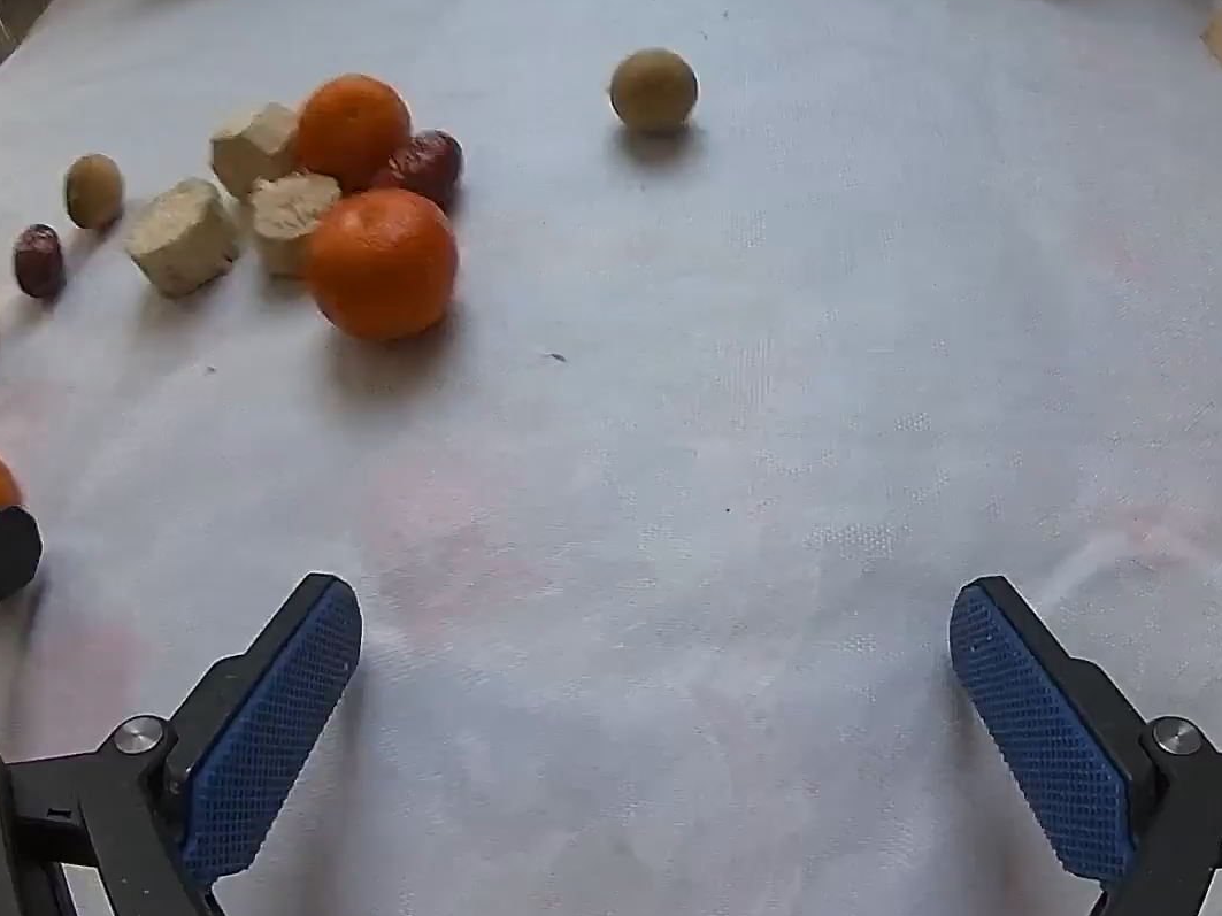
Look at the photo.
Prompt: open gripper how much for the tan round fruit at (652, 83)?
Response: 23 millimeters

